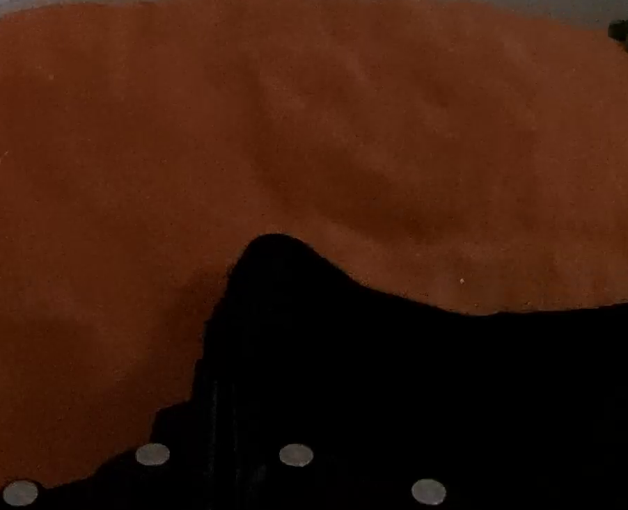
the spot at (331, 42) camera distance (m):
0.290
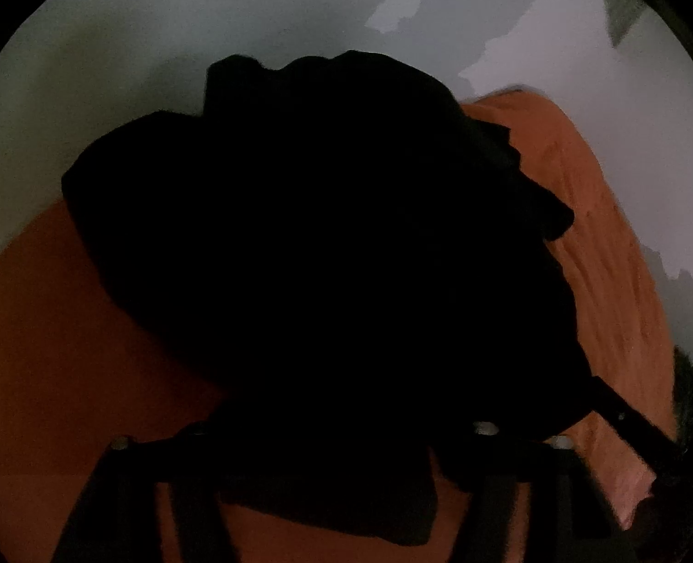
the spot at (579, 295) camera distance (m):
0.239
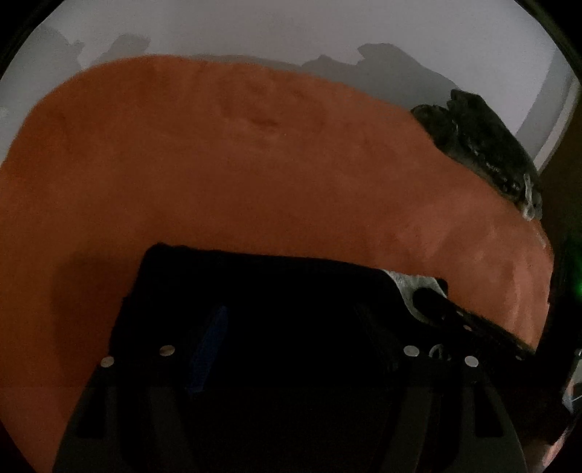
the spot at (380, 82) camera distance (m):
0.576
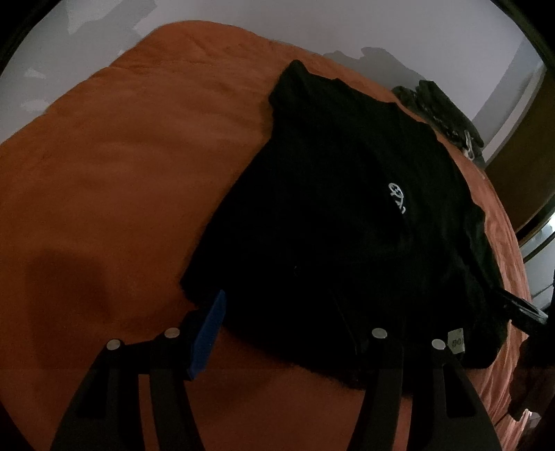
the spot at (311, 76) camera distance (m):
0.379
